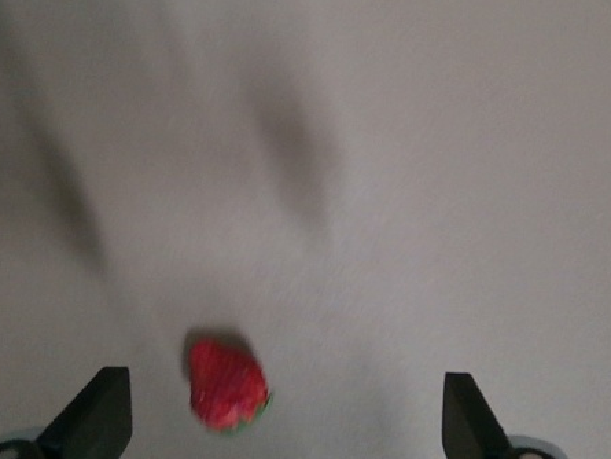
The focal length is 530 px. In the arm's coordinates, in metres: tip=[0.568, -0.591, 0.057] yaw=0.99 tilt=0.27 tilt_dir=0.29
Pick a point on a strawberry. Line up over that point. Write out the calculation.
Strawberry: at (224, 385)
Where the gripper would land: (265, 312)
Error right in the picture ≈ -0.019 m
Error up in the picture ≈ -0.022 m
Picture right, in the arm's axes = (cos(yaw), sin(yaw)) = (cos(0.99), sin(0.99)) = (0.549, 0.836)
Picture up, in the arm's axes = (-sin(yaw), cos(yaw)) = (-0.836, 0.549)
Move = error right × picture right + error up × picture up = -0.019 × (0.549, 0.836) + (-0.022) × (-0.836, 0.549) = (0.008, -0.028) m
Goal = tip + move = (0.568, -0.591) + (0.008, -0.028) = (0.576, -0.619) m
Length of the move = √(0.008² + (-0.028)²) = 0.029 m
Lined up before the move (within 0.02 m)? 0.029 ≥ 0.02, so no
